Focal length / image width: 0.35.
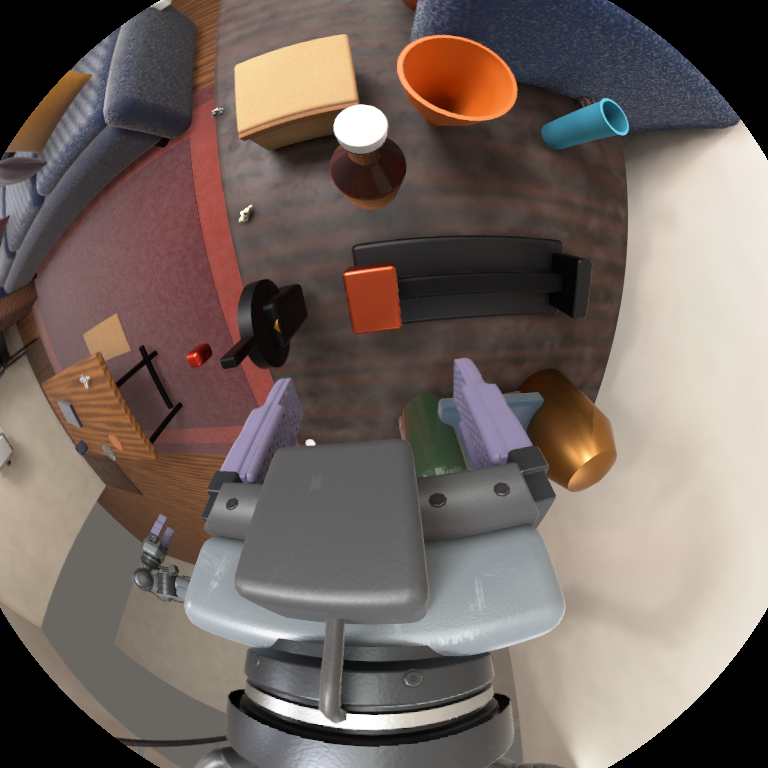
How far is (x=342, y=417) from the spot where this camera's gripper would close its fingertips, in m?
0.37

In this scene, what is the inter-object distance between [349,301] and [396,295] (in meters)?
0.05

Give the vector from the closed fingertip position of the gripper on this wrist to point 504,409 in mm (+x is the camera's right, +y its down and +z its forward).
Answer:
(57, 8, -53)

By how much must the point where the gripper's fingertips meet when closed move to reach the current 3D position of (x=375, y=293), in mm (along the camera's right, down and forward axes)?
(-4, -104, 131)

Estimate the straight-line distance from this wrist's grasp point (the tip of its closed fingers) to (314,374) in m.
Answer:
0.32

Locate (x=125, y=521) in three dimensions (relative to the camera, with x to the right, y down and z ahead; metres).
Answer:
(-5.373, 2.858, 3.155)

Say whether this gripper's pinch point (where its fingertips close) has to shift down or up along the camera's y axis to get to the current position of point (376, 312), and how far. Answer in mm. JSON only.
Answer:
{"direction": "up", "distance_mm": 85}

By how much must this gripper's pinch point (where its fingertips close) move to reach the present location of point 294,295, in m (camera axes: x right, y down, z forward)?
(-0.106, -0.114, 0.153)

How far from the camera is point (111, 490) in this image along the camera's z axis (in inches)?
96.70

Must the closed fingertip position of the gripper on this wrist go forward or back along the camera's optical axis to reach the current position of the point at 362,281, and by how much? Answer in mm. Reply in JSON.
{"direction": "forward", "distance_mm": 123}

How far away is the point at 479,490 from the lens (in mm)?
65

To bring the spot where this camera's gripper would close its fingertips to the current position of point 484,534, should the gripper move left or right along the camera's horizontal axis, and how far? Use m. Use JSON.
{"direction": "right", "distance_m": 0.030}

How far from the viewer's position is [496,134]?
245 mm

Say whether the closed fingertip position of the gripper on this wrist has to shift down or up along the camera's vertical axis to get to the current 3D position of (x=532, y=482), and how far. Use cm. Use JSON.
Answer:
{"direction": "down", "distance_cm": 2.9}

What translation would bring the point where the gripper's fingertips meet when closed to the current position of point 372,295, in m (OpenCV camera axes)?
(-0.007, -0.102, 0.132)

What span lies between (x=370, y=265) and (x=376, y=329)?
3.06 inches

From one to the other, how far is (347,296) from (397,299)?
0.187 feet

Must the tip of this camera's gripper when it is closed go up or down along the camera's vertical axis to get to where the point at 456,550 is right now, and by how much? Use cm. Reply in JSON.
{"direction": "down", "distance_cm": 3.5}

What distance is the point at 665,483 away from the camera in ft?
1.05

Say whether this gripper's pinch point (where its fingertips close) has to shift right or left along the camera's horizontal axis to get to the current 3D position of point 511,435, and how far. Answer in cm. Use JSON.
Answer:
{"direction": "right", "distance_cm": 5.4}
